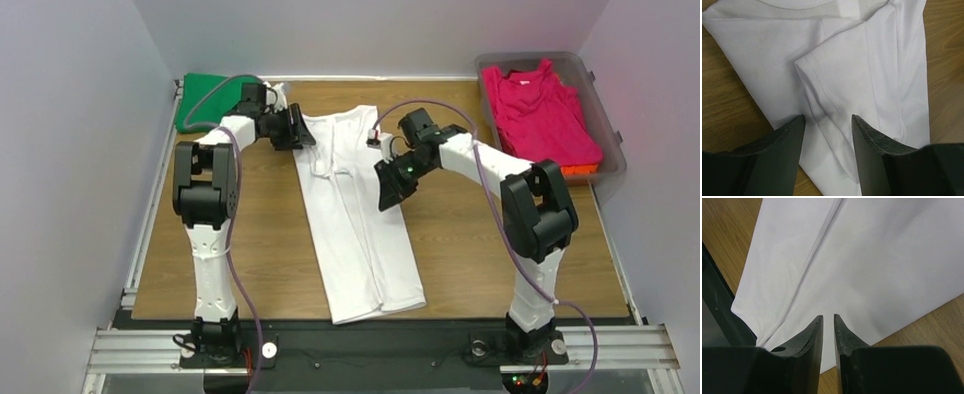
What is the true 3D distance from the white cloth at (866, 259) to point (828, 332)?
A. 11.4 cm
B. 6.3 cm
A.
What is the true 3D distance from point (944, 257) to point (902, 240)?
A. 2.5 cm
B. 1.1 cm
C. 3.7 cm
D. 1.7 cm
C.
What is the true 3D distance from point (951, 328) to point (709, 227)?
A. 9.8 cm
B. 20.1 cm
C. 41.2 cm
C.
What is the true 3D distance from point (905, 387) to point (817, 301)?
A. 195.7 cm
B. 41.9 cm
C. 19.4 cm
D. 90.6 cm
C.
